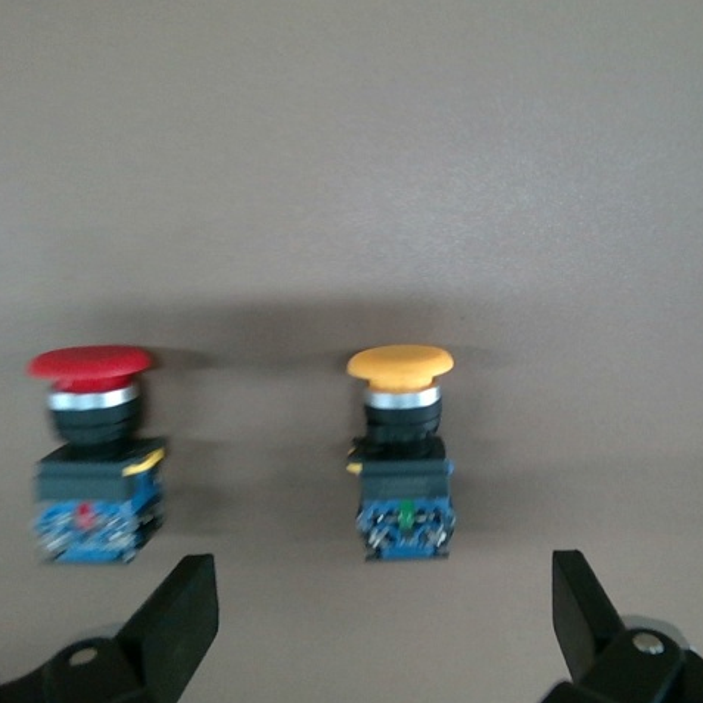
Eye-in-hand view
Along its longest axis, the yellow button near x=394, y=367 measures 3.9 centimeters.
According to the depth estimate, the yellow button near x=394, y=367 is 21.3 centimeters from the camera.
